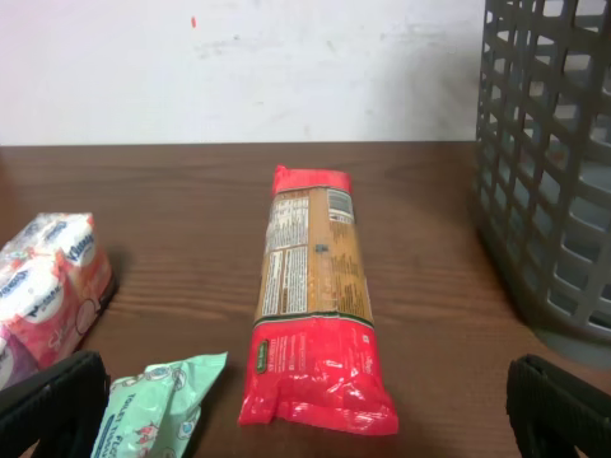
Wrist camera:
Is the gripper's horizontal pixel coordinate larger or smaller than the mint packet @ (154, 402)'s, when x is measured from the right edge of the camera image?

smaller

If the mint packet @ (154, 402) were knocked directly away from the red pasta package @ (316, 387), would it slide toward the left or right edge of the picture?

left

